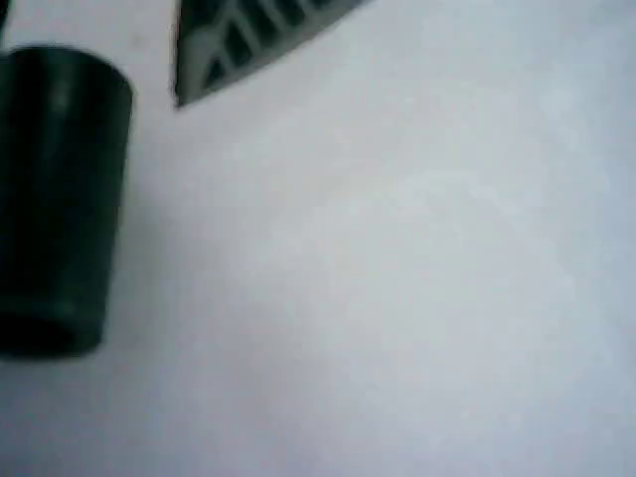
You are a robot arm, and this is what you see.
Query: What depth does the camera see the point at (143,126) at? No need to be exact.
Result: roughly 152 mm
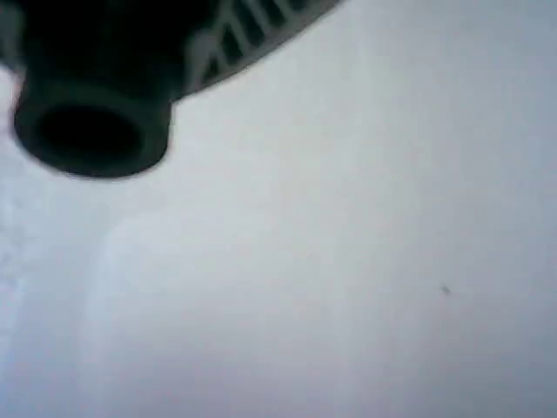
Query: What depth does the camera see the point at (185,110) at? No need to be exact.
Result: roughly 197 mm
